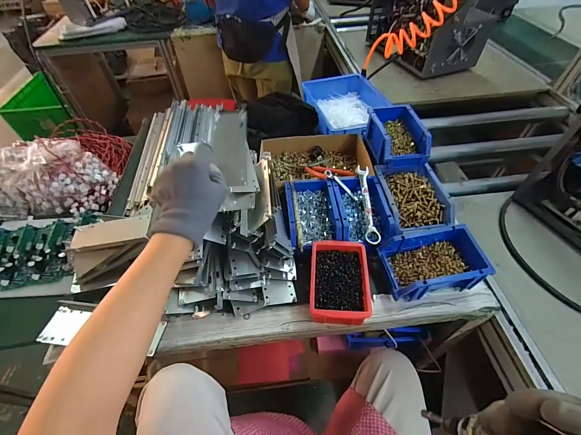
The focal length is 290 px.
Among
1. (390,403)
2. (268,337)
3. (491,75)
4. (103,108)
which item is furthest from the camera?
(103,108)

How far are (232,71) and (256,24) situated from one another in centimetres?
23.8

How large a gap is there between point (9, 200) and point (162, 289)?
76.4 cm

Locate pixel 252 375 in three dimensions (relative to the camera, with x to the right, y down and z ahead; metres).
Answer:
(-0.104, 0.434, 0.766)

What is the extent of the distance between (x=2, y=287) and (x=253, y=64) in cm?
123.0

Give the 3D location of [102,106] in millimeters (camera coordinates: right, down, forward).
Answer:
(-1293, -761, 1960)

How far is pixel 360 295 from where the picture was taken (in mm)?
480

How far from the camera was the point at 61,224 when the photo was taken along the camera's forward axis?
694 millimetres

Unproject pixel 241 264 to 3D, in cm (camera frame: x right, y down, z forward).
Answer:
(-9.1, 8.7, 52.3)

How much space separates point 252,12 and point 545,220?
4.130ft

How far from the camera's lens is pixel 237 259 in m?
0.527

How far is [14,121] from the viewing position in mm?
1810

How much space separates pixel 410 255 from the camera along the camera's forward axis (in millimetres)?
544

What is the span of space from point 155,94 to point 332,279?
2.131 meters

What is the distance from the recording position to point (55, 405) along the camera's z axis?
0.714ft

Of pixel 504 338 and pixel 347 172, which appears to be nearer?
pixel 504 338

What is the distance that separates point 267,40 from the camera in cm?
128.0

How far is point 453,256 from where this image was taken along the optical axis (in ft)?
1.732

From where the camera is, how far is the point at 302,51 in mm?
1607

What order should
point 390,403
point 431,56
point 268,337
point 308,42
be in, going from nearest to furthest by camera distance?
point 268,337 < point 390,403 < point 431,56 < point 308,42

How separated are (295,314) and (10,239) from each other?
2.374 ft
